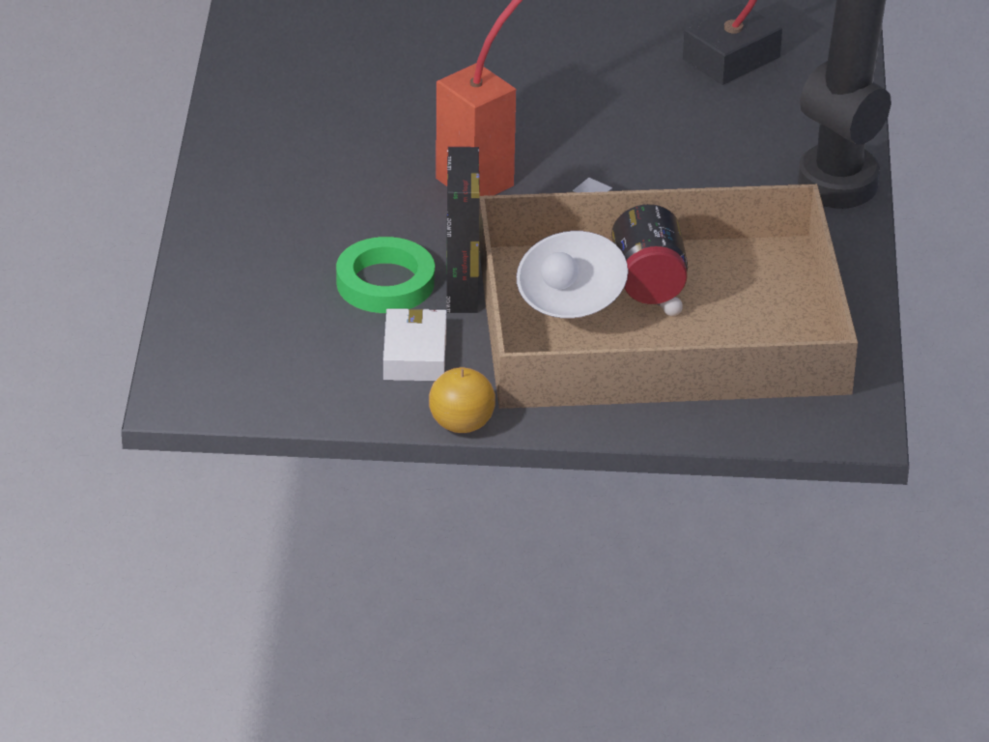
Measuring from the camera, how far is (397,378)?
12.960 feet

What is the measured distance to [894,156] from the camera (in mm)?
5786

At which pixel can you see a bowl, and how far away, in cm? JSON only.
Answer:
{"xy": [589, 282], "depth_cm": 401.9}

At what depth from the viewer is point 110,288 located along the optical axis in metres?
5.479

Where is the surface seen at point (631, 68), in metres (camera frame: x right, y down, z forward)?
(0.174, -0.385, 4.446)

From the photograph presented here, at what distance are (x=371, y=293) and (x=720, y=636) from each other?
1.070 m

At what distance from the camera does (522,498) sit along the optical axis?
16.759ft

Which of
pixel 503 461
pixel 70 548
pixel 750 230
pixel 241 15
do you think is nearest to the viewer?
pixel 503 461

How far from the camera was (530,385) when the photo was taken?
390.0 cm

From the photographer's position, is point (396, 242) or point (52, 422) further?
point (52, 422)

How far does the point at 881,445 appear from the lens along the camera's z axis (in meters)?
3.877

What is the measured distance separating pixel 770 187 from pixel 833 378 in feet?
0.991

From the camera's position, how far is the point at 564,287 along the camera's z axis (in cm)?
400.0

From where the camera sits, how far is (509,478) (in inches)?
202.40

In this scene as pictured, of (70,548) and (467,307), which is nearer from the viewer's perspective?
(467,307)

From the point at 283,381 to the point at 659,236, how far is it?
462mm

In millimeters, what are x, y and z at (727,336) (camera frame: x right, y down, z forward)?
(268, -39, 4019)

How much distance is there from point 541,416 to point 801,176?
1.759 feet
